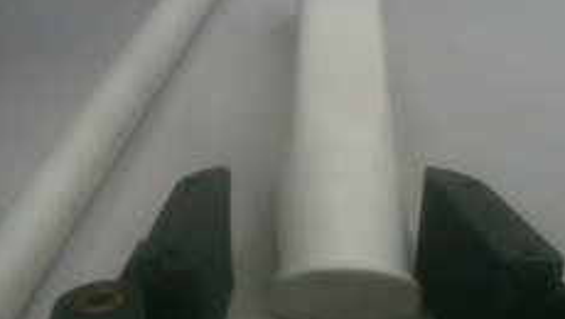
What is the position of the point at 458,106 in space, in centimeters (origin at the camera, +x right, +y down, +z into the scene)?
(4.4, -1.3, 13.3)

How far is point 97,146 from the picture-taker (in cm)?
11.4

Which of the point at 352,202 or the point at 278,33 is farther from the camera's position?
the point at 278,33

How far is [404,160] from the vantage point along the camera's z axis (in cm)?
12.4

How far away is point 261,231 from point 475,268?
5.1 centimetres

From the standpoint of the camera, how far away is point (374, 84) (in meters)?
0.11

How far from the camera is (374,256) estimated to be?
84mm

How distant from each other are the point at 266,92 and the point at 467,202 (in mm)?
68

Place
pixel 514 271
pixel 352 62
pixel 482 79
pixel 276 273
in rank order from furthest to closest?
1. pixel 482 79
2. pixel 352 62
3. pixel 276 273
4. pixel 514 271

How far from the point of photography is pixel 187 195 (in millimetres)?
84

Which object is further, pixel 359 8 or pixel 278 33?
pixel 278 33

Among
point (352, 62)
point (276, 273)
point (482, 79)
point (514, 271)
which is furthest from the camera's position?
point (482, 79)

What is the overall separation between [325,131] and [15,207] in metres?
0.06

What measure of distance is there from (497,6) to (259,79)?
7.3 cm

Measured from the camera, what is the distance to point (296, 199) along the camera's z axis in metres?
0.09

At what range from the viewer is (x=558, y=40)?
0.15 metres

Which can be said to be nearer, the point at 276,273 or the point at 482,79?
the point at 276,273

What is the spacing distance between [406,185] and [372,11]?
1.58 inches

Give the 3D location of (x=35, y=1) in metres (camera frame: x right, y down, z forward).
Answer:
(-0.071, -0.046, 0.154)

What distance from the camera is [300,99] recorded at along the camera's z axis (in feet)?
0.35

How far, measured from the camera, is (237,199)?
11.8 centimetres

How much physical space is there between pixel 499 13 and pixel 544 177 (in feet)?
0.18

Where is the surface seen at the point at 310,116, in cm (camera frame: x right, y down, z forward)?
(0.5, -0.8, 10.2)
